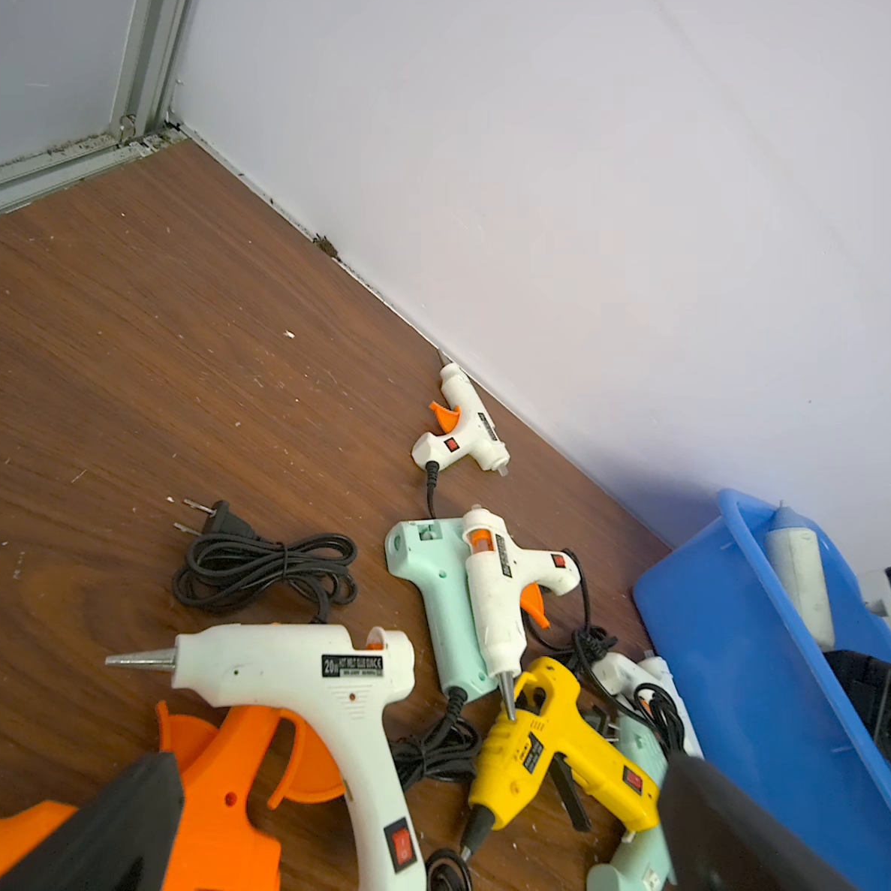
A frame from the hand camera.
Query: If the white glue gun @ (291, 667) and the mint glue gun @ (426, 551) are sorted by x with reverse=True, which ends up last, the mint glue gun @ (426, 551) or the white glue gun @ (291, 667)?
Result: The white glue gun.
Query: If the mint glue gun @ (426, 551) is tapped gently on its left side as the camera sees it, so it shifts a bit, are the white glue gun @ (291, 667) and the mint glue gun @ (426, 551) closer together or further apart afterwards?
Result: Further apart.
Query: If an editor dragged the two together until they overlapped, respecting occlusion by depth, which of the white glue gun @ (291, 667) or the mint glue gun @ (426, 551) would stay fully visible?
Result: The white glue gun.
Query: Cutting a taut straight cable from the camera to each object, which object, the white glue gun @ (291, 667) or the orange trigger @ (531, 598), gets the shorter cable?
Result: The white glue gun.
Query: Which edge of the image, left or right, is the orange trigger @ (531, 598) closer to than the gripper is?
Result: Right.
